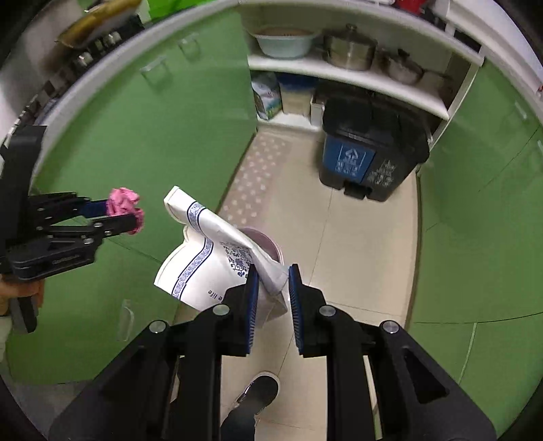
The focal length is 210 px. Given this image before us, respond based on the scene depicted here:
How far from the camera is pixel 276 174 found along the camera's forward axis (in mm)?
1002

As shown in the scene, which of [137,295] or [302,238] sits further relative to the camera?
[302,238]

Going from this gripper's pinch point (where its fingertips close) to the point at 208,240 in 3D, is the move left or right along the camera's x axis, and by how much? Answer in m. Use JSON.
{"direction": "left", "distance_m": 0.049}

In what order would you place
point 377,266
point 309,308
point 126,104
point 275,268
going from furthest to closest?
point 377,266 > point 126,104 > point 275,268 > point 309,308

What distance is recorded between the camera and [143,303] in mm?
510

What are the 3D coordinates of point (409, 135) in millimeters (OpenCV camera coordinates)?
(495, -304, 588)

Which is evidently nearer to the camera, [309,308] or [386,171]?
[309,308]

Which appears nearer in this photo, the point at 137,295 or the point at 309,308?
the point at 309,308

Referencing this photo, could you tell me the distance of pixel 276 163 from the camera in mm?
1030

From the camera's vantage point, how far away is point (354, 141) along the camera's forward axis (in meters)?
0.63

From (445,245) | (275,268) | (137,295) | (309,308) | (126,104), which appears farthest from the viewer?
(445,245)

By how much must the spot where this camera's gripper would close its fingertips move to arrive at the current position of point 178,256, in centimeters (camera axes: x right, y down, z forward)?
(-7.2, -0.9, 1.6)

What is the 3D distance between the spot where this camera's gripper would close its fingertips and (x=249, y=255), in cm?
2.3

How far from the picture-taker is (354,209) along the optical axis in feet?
2.96

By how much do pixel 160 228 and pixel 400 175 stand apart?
2.806 ft

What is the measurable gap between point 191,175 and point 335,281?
26.10 inches

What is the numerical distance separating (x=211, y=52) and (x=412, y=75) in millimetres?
815

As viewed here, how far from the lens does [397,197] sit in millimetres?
911

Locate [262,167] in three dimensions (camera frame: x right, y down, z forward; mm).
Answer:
(-45, -263, 1025)

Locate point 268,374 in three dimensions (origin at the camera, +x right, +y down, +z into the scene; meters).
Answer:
(-0.013, 0.596, 0.645)

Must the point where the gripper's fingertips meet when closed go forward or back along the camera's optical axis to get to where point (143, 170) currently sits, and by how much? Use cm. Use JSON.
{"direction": "forward", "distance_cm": 28.4}

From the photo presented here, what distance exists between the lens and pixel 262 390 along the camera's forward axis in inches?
23.52

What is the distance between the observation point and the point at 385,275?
77.3 cm

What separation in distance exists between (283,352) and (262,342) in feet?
0.31

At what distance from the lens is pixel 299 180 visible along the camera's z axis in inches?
38.60

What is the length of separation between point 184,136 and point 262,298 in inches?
21.61

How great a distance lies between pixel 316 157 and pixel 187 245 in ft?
3.25
